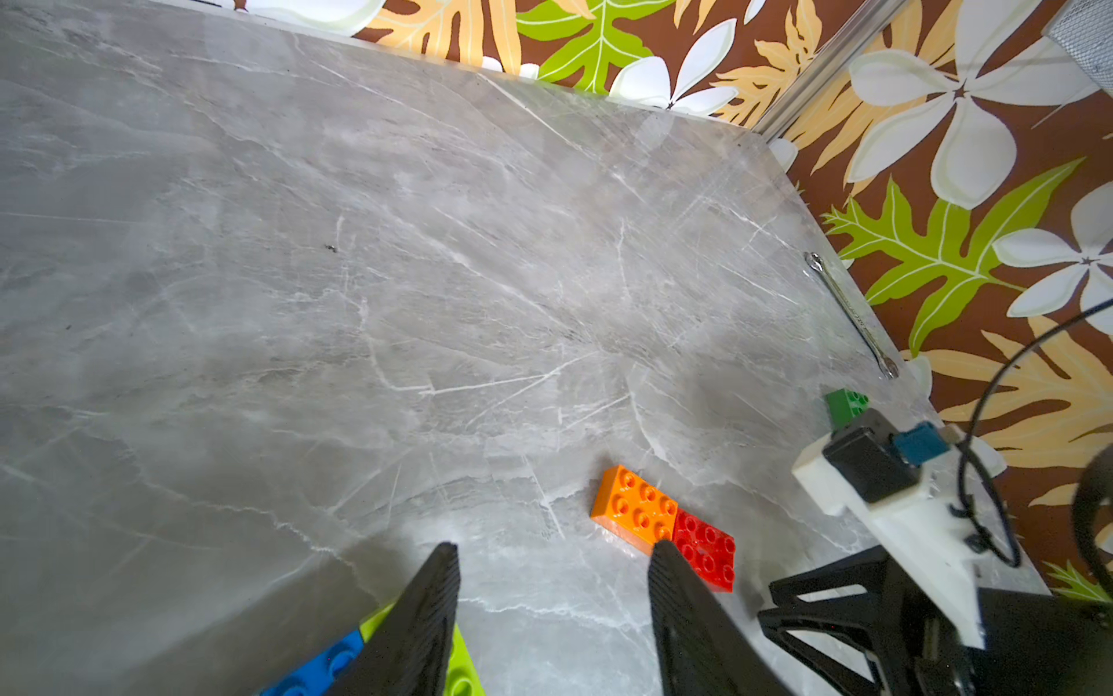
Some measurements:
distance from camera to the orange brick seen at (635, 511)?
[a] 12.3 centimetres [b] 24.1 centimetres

[b]

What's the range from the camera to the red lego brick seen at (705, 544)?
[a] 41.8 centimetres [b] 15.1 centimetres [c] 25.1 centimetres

[c]

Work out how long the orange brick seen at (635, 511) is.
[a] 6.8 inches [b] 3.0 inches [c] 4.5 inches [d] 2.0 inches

[d]

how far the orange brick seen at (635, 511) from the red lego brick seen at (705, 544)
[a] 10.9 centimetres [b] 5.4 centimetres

[b]

